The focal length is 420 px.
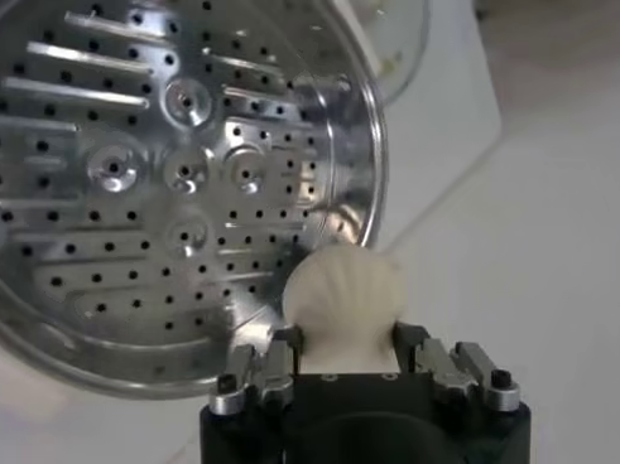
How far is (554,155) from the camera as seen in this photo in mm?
670

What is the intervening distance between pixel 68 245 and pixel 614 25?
1.187 metres

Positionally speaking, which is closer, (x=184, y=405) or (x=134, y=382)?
(x=134, y=382)

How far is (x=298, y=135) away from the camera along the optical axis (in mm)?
382

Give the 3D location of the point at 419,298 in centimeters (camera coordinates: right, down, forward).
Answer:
(15.2, 9.1, 56.5)

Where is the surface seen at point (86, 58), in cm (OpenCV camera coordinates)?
(-14.9, -11.6, 28.5)

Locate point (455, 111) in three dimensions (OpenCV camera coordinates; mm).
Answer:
(252, -209, 712)

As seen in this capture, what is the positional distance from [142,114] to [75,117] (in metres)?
0.043

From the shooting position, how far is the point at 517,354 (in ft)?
1.401

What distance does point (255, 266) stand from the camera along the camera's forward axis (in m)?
0.379

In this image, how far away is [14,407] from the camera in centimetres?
25.4

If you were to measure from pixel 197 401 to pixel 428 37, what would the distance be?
0.626 m

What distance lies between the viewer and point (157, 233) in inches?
12.85

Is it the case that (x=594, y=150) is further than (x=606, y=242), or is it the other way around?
(x=594, y=150)

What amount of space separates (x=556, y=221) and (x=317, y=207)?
1.200 ft

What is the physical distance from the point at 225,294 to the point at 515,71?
3.089 feet

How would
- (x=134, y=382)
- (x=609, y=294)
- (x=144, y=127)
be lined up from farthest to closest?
(x=609, y=294), (x=144, y=127), (x=134, y=382)

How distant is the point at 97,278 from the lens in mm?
313

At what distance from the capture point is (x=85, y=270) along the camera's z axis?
0.302m

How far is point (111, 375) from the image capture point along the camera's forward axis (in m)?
0.261

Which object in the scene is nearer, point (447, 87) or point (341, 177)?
point (341, 177)

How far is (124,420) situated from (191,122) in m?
0.360

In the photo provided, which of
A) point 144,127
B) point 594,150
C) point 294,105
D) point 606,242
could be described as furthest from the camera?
point 594,150
